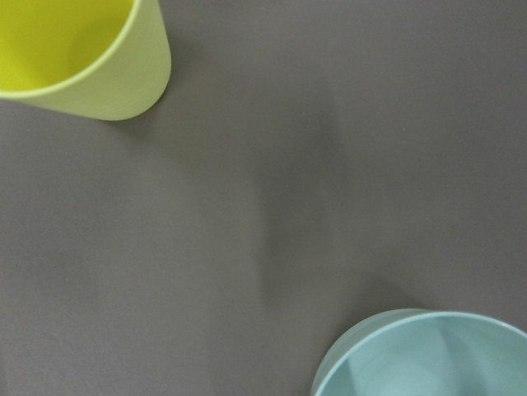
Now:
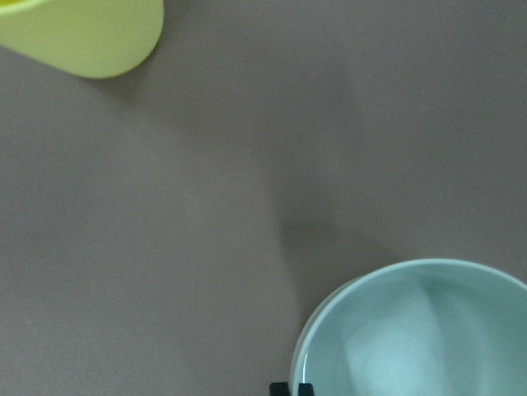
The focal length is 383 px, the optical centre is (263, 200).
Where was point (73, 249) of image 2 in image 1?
[93, 269]
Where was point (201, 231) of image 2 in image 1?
[204, 253]
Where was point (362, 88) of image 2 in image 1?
[349, 123]
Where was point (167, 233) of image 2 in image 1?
[174, 255]
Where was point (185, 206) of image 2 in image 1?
[190, 231]
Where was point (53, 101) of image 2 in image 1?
[77, 140]
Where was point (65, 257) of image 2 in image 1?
[86, 276]
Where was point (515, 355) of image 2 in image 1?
out of view
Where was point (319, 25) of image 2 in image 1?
[309, 68]
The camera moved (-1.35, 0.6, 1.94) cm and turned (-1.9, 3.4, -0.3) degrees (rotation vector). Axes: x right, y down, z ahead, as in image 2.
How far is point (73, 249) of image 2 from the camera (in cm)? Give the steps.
Match in image 1: (93, 269)
Lens distortion: small
With the camera's turn undone = (93, 269) rotated by (1.9, -3.4, 0.3) degrees = (66, 257)
Shift in y = 257 - 249 = 8 px, too small to triangulate
Depth by eye ~ 16.7 cm
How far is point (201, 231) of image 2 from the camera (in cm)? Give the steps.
Match in image 1: (204, 253)
Lens distortion: small
With the camera's turn undone = (204, 253) rotated by (1.9, -3.4, 0.3) degrees = (181, 240)
Shift in x = 181 - 201 = -20 px
Pixels from centre = 181 - 263 = -82 px
Depth = (focal length * move right - pixels from centre * move ahead) / shift = (383 * (-1.35) - (-82) * 1.94) / (-20) = (-517.05 - (-159.08)) / (-20) = -357.97 / (-20) = 17.9 cm
